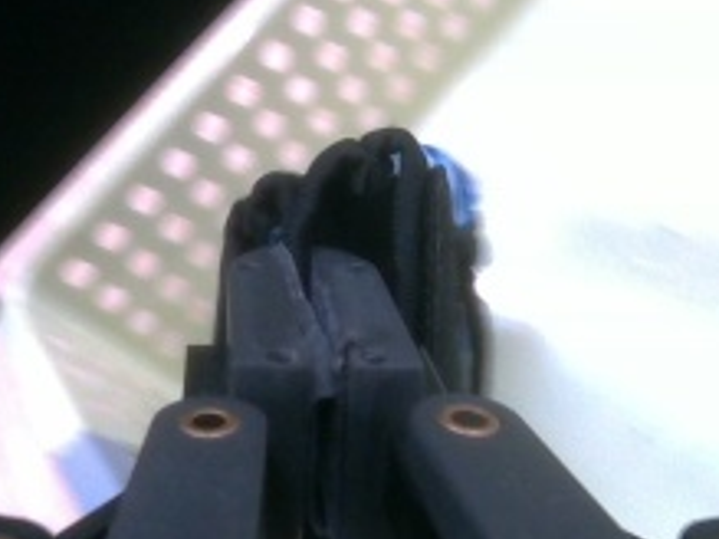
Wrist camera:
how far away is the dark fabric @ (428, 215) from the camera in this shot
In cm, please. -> 10.8 cm
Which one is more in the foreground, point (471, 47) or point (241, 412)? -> point (241, 412)
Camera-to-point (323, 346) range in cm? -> 8.5 cm
